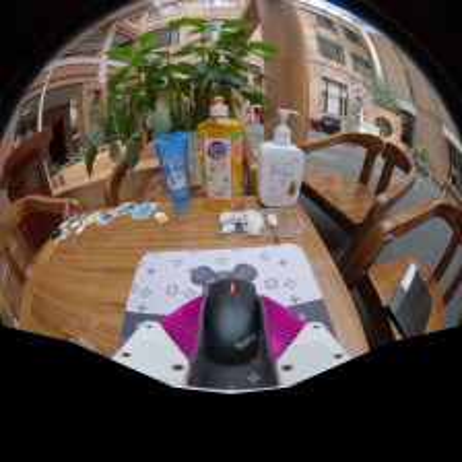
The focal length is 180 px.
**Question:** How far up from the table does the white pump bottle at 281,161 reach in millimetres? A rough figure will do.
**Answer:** 150mm.

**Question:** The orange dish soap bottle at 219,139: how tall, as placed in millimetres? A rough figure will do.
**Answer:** 193mm.

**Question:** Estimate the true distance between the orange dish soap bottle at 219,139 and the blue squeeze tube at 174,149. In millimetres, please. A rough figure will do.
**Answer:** 86mm.

